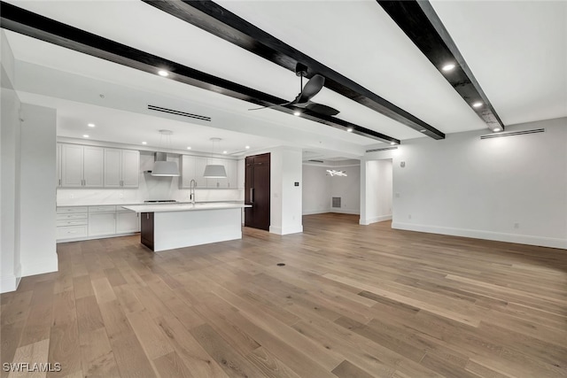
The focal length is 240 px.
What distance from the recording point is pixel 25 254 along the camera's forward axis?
3.54 metres

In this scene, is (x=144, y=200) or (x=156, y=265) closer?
(x=156, y=265)

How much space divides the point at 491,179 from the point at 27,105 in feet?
31.2

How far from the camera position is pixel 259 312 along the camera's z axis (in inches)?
100

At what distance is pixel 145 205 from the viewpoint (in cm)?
586

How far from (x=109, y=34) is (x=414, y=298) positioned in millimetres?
4450

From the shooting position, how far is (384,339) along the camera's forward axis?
83.0 inches

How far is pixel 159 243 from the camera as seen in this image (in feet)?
16.6

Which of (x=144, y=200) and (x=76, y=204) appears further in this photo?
(x=144, y=200)

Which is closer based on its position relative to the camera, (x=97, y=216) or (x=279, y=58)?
(x=279, y=58)

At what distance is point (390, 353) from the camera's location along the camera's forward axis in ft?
6.31

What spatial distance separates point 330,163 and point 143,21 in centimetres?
1122

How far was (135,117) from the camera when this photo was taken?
411 centimetres

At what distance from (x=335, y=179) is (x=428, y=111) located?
8137mm

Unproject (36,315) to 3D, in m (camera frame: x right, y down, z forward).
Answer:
(-2.54, 1.30, 2.48)

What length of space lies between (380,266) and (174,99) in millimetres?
4550

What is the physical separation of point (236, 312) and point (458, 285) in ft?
9.88

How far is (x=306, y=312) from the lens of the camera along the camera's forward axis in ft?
8.39

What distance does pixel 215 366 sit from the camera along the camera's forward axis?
1.77 meters

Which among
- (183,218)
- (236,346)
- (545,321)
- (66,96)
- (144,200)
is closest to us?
(236,346)

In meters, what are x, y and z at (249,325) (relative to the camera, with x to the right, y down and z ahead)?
(-0.33, 1.31, 2.32)

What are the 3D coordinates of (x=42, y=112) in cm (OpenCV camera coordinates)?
(-359, -114, 360)

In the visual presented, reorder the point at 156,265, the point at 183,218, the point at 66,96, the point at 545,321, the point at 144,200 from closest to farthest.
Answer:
1. the point at 545,321
2. the point at 66,96
3. the point at 156,265
4. the point at 183,218
5. the point at 144,200
